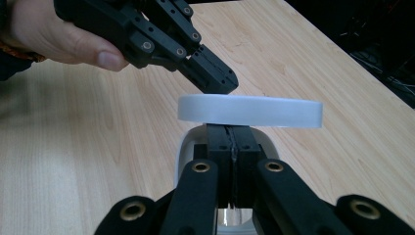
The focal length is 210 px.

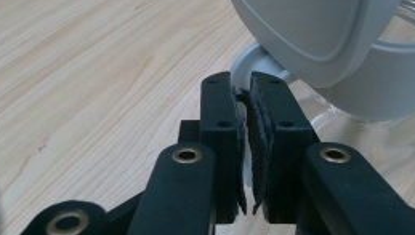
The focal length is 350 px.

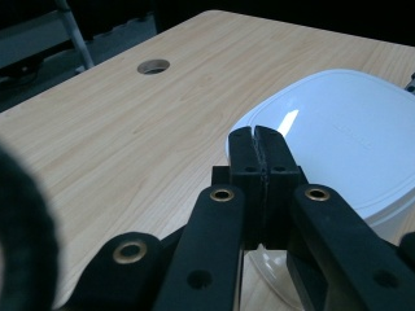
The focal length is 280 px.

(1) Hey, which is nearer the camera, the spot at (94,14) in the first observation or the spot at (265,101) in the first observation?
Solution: the spot at (265,101) in the first observation
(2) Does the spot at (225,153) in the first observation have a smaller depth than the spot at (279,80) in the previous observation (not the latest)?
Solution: yep
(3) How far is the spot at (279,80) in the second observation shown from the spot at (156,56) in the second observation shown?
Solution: 19 centimetres
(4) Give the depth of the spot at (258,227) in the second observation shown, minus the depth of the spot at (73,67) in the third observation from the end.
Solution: -13 centimetres
